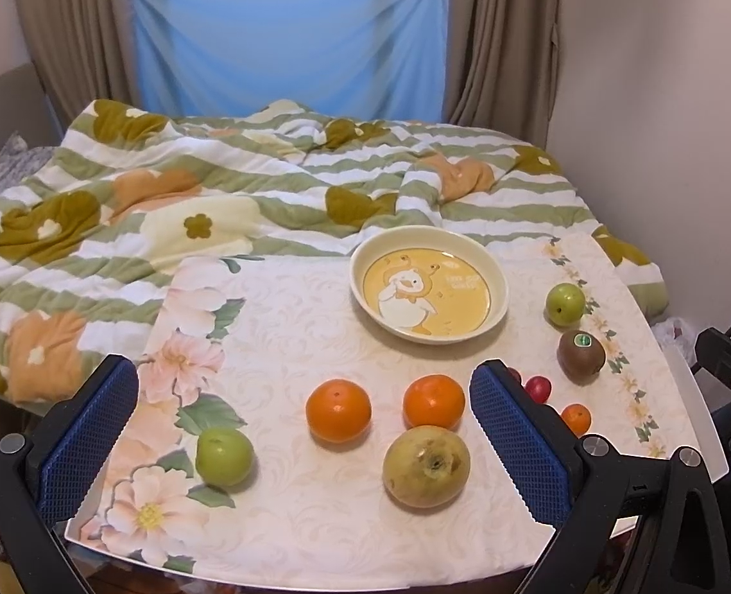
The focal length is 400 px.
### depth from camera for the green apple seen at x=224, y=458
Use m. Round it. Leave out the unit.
0.29

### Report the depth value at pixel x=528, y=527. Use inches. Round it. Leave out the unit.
12

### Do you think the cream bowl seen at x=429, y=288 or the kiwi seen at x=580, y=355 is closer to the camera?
kiwi

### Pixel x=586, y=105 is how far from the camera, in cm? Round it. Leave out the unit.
113

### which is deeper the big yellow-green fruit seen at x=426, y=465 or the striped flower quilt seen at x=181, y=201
striped flower quilt

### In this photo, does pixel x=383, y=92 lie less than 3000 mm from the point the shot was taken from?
yep

